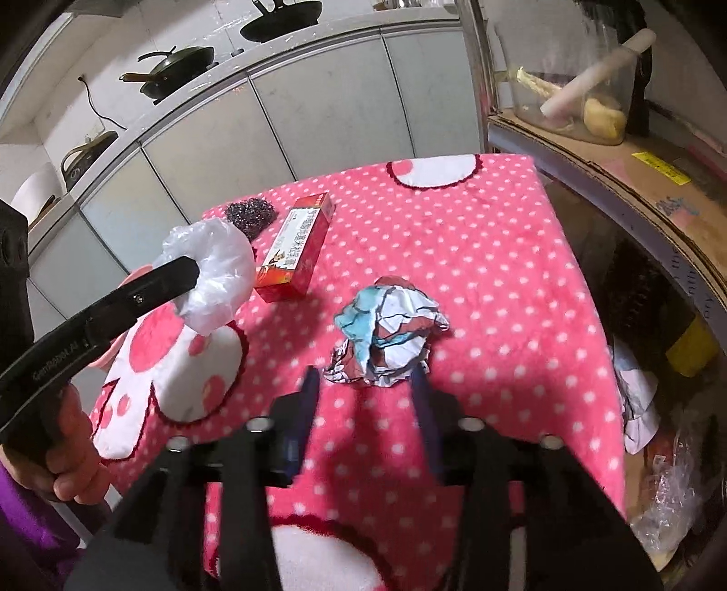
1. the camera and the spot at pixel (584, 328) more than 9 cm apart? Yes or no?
yes
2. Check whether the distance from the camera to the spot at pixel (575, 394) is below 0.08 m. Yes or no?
no
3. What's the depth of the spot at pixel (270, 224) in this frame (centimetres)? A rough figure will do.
approx. 34 cm
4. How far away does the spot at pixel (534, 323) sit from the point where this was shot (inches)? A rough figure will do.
approx. 6 in
